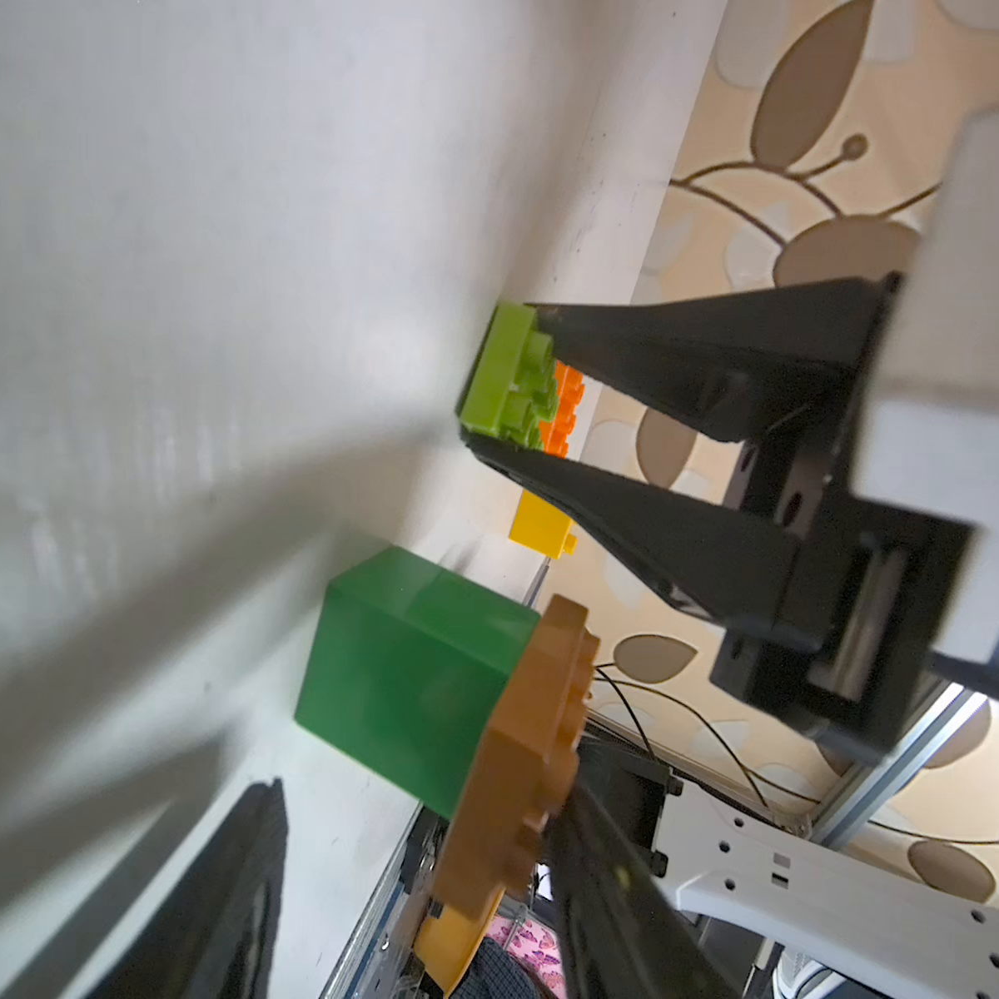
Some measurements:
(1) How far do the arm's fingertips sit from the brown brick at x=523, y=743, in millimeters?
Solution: 30
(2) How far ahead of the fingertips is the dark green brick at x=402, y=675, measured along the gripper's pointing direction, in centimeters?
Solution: 2
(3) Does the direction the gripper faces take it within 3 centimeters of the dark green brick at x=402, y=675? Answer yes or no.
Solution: yes
